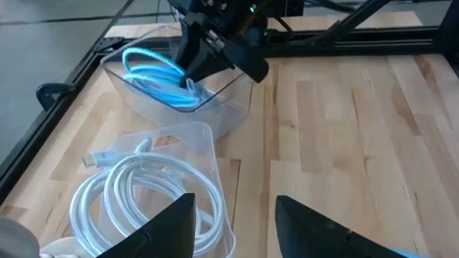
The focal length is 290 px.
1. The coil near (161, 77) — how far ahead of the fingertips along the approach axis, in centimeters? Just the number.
31.8
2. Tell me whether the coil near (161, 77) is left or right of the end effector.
left
